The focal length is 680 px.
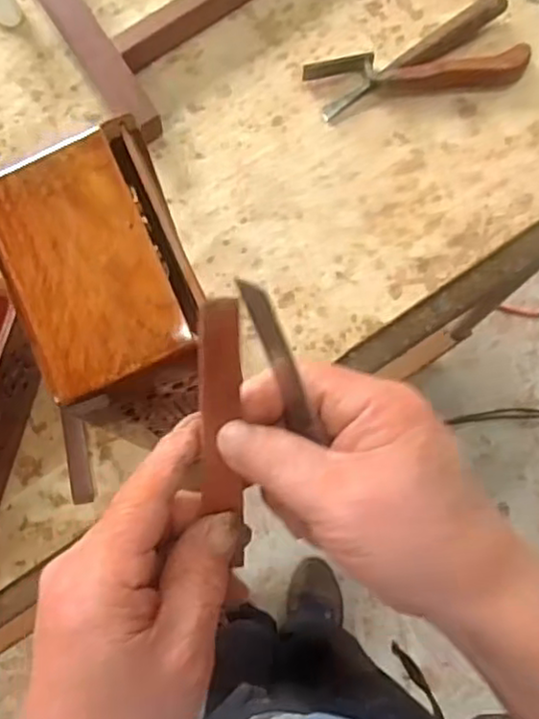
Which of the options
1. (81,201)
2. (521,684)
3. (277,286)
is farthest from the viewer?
(277,286)

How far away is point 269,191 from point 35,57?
26.1cm

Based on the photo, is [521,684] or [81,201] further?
[81,201]

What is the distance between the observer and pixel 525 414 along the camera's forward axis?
1.335 metres

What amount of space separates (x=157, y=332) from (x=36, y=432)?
300 millimetres

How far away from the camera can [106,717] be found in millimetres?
225

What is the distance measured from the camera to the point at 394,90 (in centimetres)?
63.6

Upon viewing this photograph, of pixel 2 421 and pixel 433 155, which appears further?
pixel 433 155

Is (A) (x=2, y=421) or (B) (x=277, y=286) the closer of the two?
(A) (x=2, y=421)

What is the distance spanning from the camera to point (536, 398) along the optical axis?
1.340 metres

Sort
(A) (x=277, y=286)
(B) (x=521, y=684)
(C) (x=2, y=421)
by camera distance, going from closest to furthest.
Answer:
(B) (x=521, y=684) → (C) (x=2, y=421) → (A) (x=277, y=286)

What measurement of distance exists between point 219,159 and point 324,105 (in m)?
0.104

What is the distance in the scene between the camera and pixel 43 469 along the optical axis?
57.0 cm

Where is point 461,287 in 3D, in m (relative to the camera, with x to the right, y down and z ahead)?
(0.166, -0.060, 0.635)

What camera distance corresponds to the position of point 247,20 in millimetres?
659

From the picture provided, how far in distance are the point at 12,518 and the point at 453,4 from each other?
597mm

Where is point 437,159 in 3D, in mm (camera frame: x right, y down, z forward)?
(142, -169, 633)

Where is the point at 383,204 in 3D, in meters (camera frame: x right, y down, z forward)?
(0.095, -0.131, 0.624)

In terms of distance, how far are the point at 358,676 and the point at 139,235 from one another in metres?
0.518

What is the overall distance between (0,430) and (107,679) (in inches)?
13.43

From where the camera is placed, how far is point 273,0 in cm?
66.5

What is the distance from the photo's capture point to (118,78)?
613 millimetres

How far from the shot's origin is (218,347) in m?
0.260
